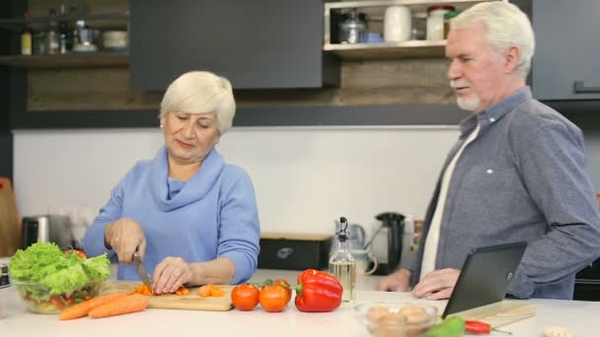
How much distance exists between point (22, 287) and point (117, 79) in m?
2.31

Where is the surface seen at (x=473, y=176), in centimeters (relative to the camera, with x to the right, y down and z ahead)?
(48, 2, 223)

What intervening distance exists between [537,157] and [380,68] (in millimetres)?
1650

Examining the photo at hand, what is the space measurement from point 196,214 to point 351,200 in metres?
1.49

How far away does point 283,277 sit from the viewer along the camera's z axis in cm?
325

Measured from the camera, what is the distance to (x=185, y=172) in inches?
93.8

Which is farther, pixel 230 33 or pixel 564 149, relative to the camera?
pixel 230 33

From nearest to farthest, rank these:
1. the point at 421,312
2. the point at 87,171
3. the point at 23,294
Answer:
the point at 421,312
the point at 23,294
the point at 87,171

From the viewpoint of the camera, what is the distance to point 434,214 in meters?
2.39

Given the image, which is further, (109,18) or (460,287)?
(109,18)

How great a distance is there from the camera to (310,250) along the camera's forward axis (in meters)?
3.40

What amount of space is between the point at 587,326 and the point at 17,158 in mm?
3197

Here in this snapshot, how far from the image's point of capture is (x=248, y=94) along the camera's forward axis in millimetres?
3768

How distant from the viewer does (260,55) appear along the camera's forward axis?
11.1 ft

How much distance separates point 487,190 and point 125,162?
2.24m

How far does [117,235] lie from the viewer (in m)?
2.14

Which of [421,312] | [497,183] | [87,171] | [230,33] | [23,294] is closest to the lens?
[421,312]

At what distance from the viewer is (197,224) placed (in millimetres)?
2289

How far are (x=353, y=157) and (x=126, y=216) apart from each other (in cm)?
152

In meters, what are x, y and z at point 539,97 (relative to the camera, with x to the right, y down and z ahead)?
(0.93, -0.28, 3.10)

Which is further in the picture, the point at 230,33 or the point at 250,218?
the point at 230,33

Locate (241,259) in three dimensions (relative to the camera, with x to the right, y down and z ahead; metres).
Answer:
(-0.16, 0.25, 2.22)

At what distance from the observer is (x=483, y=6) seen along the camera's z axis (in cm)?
229
